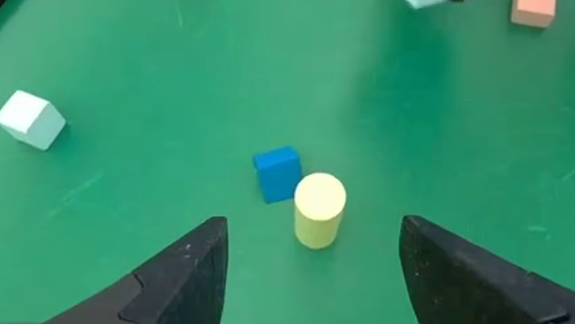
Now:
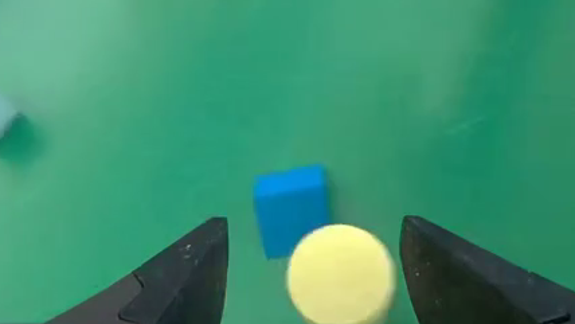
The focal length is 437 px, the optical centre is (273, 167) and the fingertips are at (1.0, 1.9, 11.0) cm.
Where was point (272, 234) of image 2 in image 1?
[269, 188]
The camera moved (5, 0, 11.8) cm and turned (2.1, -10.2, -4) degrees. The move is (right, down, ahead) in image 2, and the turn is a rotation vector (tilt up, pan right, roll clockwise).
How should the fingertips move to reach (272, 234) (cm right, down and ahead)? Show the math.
In image 1: (269, 188)
Lens distortion: small
With the camera's turn undone = (269, 188) rotated by (-2.1, 10.2, 4) degrees = (345, 207)
Shift in x = 345 - 272 = 73 px
Pixels from centre = 345 - 273 = 72 px
Depth = (focal length · move right - pixels from centre · move ahead) / shift = (437 · 5 - 72 · 11.8) / 73 = (2185 - 849.6) / 73 = 1335.4 / 73 = 18.3 cm
Right of the camera = (x - centre x) · depth / focal length = (272 - 273) · 18.3 / 437 = 0.0 cm
Down from the camera = (y - centre y) · depth / focal length = (234 - 167) · 18.3 / 437 = 2.8 cm
Offset = (right, down, depth) - fingertips = (0.0, 2.8, 18.3) - (1.0, 1.9, 11.0) = (-1.0, 0.9, 7.3) cm
If I closed now, would that point be between the fingertips? no
